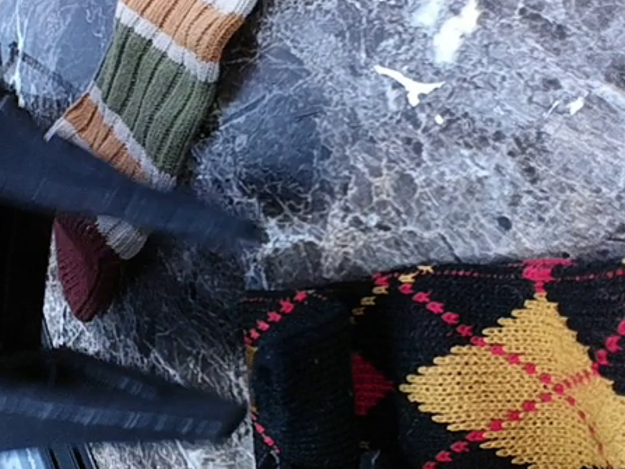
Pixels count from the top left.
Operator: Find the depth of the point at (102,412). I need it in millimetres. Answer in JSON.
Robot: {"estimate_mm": 80}
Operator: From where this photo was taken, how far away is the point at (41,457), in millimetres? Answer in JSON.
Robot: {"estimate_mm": 201}
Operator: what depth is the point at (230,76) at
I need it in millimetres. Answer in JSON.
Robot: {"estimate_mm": 137}
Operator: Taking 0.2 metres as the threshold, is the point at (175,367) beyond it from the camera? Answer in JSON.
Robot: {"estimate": false}
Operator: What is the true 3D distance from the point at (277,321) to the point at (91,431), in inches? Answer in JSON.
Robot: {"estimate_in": 1.8}
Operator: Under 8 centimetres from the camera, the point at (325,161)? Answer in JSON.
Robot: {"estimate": false}
